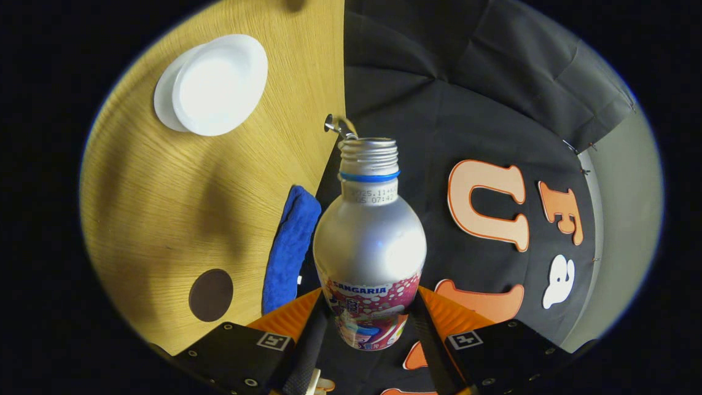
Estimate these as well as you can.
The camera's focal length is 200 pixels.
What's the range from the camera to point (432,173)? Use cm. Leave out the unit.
44.4
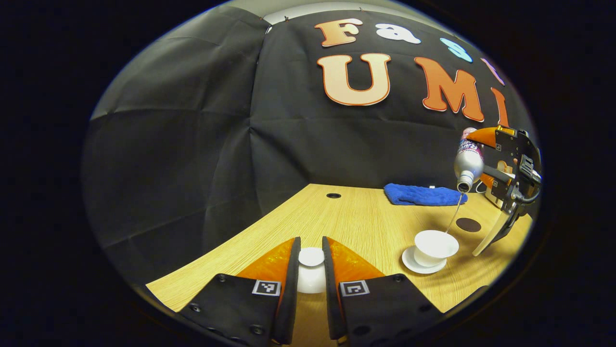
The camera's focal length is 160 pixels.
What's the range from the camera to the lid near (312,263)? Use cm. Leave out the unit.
10.0
